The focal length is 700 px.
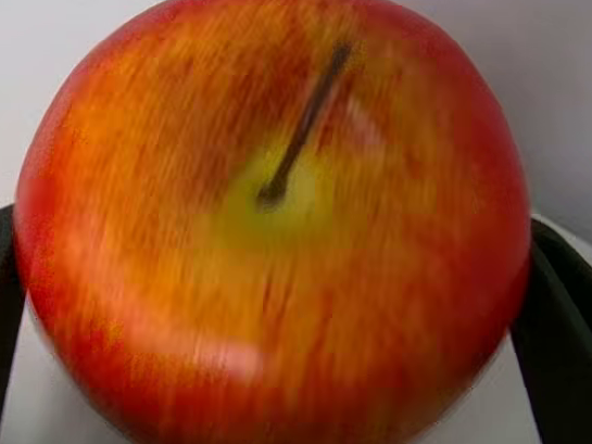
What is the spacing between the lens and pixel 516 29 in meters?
0.179

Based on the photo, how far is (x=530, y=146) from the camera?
20.1 centimetres

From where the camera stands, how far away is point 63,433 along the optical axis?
140 mm

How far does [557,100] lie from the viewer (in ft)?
0.616

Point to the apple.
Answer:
[271,224]

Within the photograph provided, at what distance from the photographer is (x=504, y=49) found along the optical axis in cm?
18.4

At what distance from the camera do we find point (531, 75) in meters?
0.186

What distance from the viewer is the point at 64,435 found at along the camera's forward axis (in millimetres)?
140

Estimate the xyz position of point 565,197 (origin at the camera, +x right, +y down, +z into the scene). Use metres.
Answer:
(0.073, -0.006, 0.206)

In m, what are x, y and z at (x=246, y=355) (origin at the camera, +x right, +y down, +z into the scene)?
(-0.006, 0.017, 0.087)

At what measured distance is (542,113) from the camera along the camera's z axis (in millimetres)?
193
